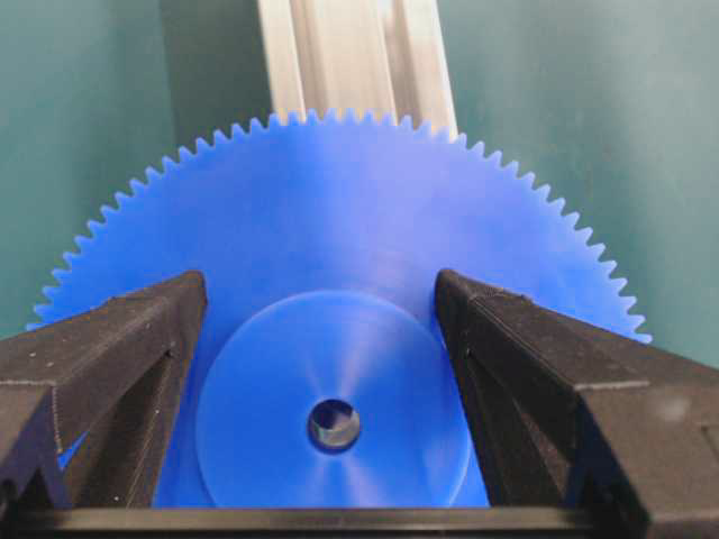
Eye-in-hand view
So which is further, pixel [119, 361] or pixel [310, 521]? Tell me briefly. Answer: The more distant is pixel [119, 361].
depth of pixel [119, 321] relative to pixel [702, 487], how much more
Answer in mm. Tell me briefly. Answer: By about 42 millimetres.
In this picture, how far from the camera is pixel [706, 395] in mm? Tell me briefly. Answer: Depth: 80 millimetres.
